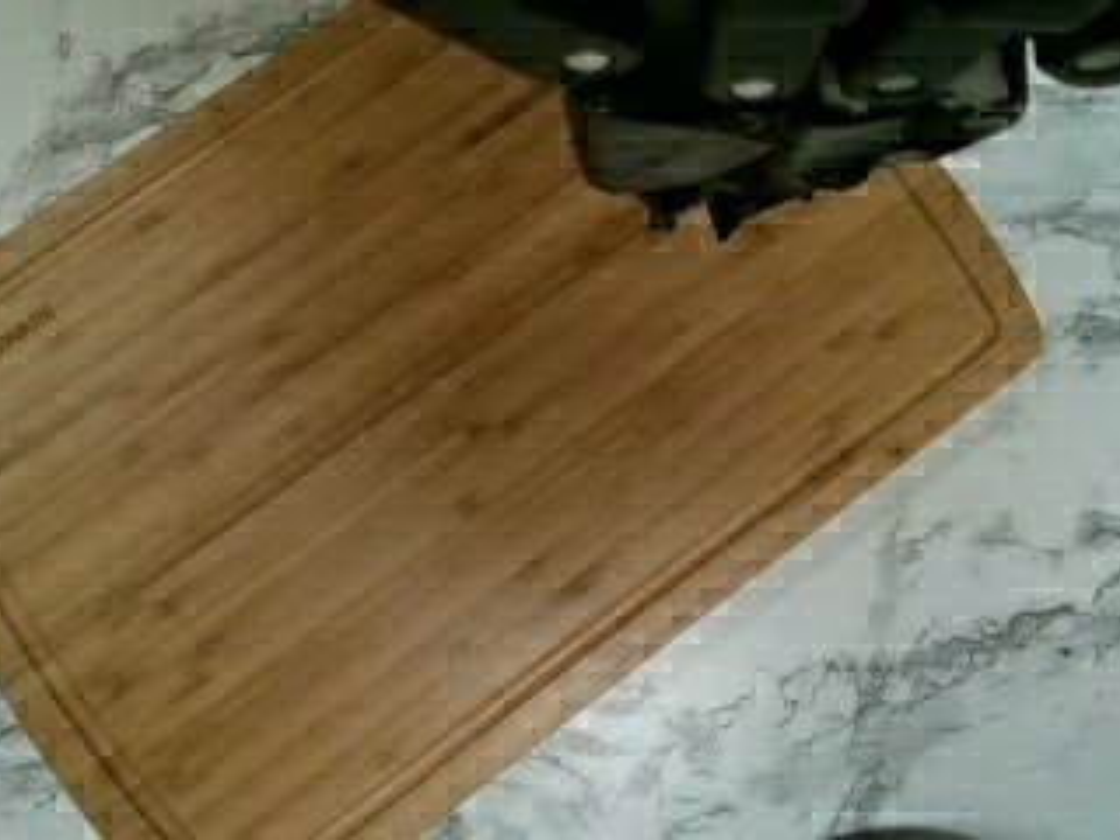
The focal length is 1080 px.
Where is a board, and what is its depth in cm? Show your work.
Pixel: (414, 488)
Edges: (231, 85), (632, 663)
Span in the image = √((632 - 231)² + (663 - 85)²) = 703 px
Actual span ≈ 29.4 cm
Depth = focal length × actual span / span in the image = 1080 × 29.4 / 703 = 45.2 cm
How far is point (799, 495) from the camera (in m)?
0.420
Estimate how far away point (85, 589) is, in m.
0.425
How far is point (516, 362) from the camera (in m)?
0.434
